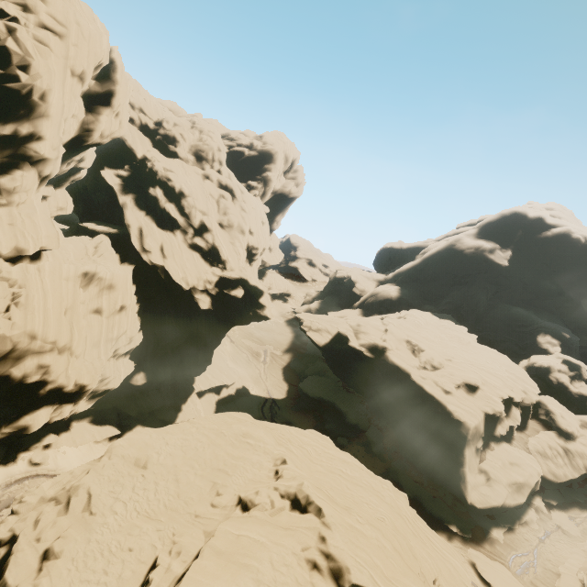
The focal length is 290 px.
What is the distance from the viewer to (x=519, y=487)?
109ft

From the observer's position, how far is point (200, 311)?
140 ft

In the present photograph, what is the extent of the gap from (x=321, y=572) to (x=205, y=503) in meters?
8.74

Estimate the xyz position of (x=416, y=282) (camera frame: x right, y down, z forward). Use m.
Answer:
(32.08, -2.98, 76.31)

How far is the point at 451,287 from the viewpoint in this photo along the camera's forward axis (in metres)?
69.5

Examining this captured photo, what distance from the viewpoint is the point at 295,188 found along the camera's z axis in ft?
262

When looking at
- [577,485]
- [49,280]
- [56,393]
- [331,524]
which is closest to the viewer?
[331,524]

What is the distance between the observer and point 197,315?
42.4 m

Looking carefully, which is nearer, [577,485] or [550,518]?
[550,518]

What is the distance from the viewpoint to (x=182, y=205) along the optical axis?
141 ft

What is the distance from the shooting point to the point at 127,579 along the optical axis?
13.9 metres

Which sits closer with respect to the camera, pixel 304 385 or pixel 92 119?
pixel 92 119

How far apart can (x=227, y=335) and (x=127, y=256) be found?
117ft

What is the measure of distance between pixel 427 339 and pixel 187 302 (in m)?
38.3

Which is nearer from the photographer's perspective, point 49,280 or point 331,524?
point 331,524

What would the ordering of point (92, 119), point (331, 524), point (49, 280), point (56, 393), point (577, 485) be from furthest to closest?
point (577, 485) → point (92, 119) → point (56, 393) → point (49, 280) → point (331, 524)

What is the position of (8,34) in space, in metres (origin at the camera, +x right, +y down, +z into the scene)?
(-19.35, -17.60, 19.94)

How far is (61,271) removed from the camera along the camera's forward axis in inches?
957

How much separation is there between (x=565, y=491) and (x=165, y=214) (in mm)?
63388

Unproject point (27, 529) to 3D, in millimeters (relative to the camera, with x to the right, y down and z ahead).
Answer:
(-15069, 13403, 16656)

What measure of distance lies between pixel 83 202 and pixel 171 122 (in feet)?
68.1

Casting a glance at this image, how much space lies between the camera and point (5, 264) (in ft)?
70.4

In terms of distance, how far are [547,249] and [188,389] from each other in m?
82.4
